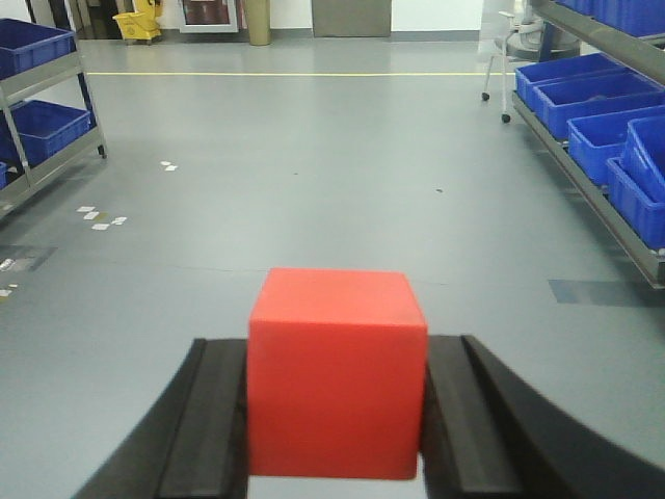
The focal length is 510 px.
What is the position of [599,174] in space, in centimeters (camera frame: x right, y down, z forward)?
(100.3, -21.5, 196.8)

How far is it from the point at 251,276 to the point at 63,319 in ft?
2.042

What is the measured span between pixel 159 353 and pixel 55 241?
91.1 centimetres

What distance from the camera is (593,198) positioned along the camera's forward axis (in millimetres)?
1948

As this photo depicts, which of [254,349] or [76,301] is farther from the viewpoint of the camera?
[76,301]

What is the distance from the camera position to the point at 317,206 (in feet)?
7.528

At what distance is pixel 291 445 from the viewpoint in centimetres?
10.5

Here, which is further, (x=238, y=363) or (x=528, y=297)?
(x=528, y=297)

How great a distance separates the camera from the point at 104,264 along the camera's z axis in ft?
6.446

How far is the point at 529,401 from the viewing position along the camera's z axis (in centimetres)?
8.9

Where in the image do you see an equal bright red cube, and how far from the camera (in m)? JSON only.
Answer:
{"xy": [338, 379], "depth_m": 0.103}

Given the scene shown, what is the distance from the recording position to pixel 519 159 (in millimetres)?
2653

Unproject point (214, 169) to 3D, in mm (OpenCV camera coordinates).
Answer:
(-620, -318, 2688)

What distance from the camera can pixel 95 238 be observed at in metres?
2.135

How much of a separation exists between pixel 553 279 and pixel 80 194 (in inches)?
83.76

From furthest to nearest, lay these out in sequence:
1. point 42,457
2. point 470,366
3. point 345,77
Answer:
point 345,77 > point 42,457 > point 470,366

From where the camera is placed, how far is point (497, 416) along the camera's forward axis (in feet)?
0.286

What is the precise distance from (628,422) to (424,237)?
957mm
